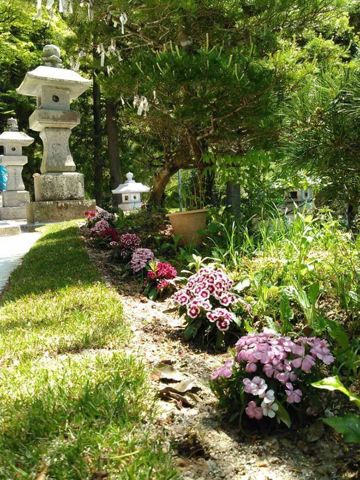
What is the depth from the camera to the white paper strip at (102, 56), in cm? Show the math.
Opposite edges: (102, 44), (102, 66)
Actual span across the line of sight ≈ 21.7 cm
Span in the image = 66 − 44 = 22 px
Focal length ≈ 410 px
Depth = focal length × actual span ÷ span in the image = 410 × 21.7 ÷ 22 = 404.4 cm
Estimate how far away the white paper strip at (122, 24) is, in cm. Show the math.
Opposite edges: (121, 13), (124, 34)
Actual span across the line of sight ≈ 17.2 cm
Span in the image = √((124 − 121)² + (34 − 13)²) = 21 px
Depth = focal length × actual span ÷ span in the image = 410 × 17.2 ÷ 21 = 335.8 cm
